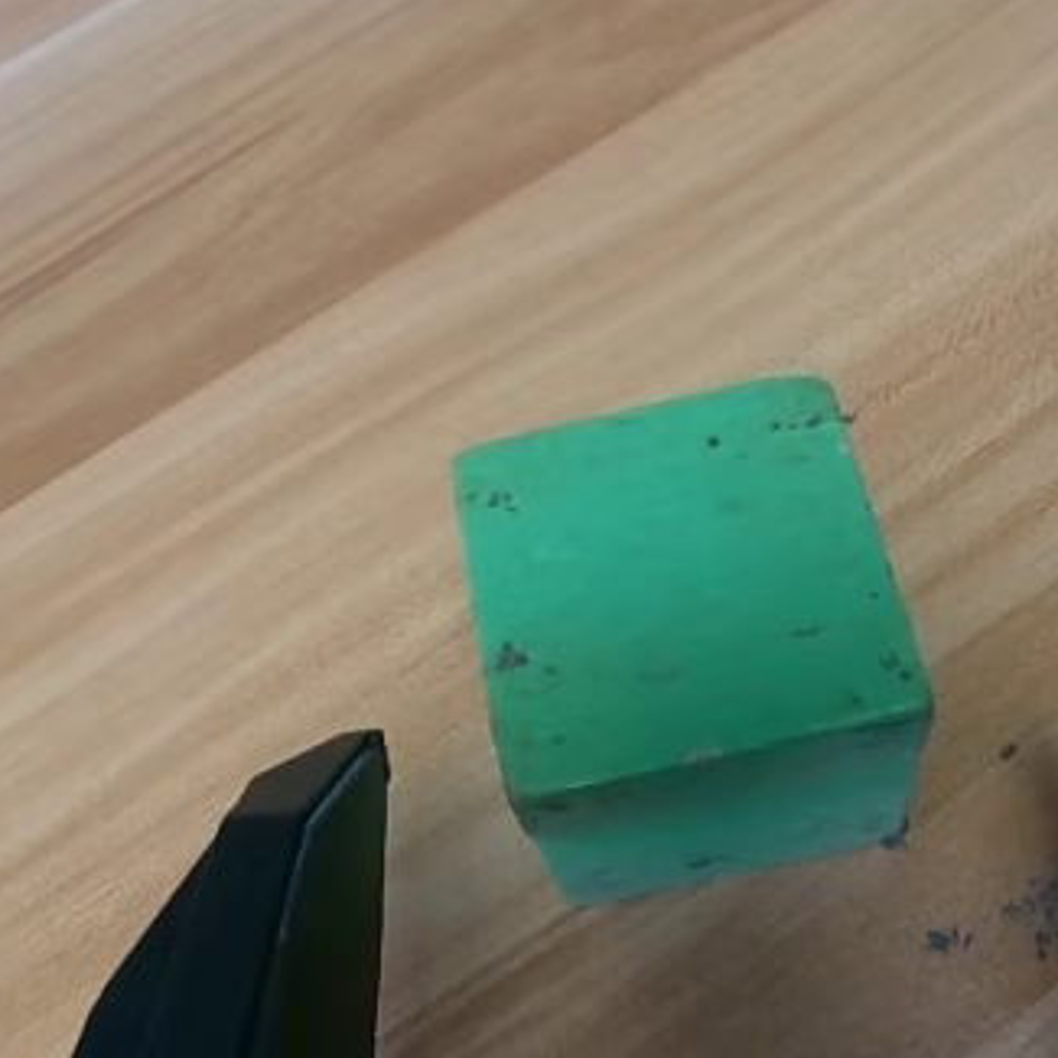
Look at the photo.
### What's the grasp width for the green block seen at (691, 668)? Roughly is fine.
~4cm

### what depth is the green block seen at (691, 668) at
Roughly is fine.
~12cm

